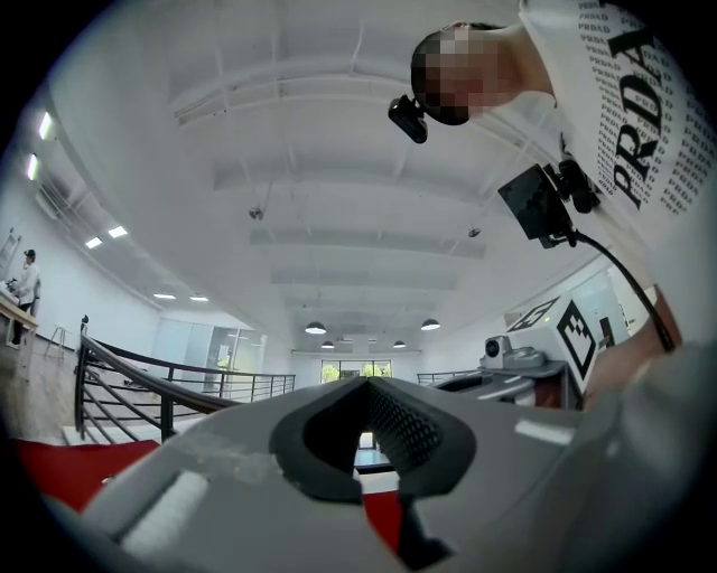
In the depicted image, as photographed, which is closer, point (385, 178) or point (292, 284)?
point (385, 178)

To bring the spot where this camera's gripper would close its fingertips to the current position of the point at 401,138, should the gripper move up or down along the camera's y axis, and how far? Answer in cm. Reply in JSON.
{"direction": "up", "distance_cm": 183.9}

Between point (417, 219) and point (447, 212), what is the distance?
555 mm

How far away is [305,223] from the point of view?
9.418ft

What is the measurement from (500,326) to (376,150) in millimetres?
4379

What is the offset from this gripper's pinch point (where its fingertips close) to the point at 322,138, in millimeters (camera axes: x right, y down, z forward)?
(-452, -1832, 1490)

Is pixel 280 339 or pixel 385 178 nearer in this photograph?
pixel 385 178

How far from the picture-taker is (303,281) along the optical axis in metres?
4.404

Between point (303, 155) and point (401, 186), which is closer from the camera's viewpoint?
point (303, 155)

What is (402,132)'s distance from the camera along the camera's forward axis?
153.4 centimetres

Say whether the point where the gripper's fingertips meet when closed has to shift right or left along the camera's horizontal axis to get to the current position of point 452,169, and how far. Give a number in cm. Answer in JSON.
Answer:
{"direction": "right", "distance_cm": 129.4}

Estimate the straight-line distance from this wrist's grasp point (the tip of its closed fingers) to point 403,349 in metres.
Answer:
7.236

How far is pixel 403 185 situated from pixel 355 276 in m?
2.678

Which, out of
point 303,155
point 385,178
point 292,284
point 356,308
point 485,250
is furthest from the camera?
point 356,308

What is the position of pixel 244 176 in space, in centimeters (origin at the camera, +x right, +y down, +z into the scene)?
(-167.0, -161.8, 191.7)

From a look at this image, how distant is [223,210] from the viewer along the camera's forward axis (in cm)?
225.7

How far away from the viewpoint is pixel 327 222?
9.470ft

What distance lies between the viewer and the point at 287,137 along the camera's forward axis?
1.532 m

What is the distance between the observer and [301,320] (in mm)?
6175

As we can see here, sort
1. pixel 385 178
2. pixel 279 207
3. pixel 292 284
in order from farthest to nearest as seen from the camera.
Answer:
pixel 292 284, pixel 279 207, pixel 385 178

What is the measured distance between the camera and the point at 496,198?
2.206 meters

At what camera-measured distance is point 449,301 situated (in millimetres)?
5074

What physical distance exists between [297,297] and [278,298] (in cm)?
58.5

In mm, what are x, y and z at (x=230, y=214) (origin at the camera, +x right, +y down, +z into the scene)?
(-2288, -1290, 2424)

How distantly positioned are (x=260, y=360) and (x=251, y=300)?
2121 mm

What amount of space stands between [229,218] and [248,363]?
4018mm

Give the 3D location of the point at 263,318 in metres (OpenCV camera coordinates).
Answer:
(-2.463, 0.819, 3.971)
